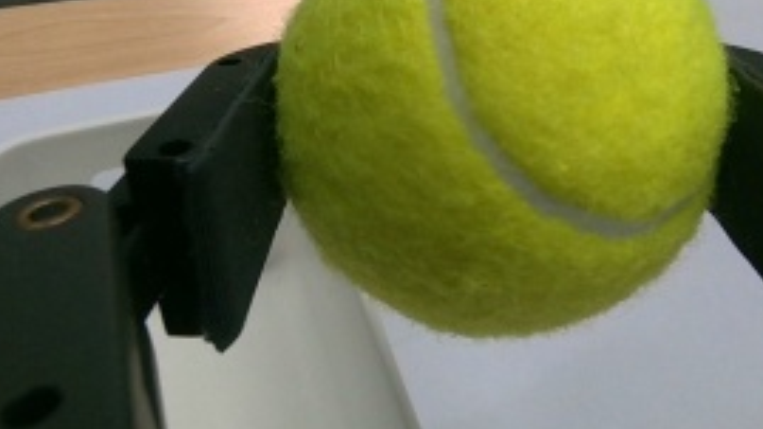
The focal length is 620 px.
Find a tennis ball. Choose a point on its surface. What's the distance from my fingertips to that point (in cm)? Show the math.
Where the fingertips would meet: pixel (481, 112), depth ≈ 10.8 cm
Tennis ball: pixel (500, 80), depth ≈ 7.3 cm
Forward = object depth - fingertip depth = 7.3 - 10.8 = -3.5 cm
Right of the fingertips ≈ 0.1 cm
Down from the fingertips ≈ -0.2 cm
Straight-line distance = sqrt(forward^2 + right^2 + down^2) = sqrt((-3.5)^2 + 0.1^2 + (-0.2)^2) = 3.5 cm
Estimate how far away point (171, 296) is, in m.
0.080
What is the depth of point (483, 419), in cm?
24.5
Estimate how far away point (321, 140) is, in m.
0.084
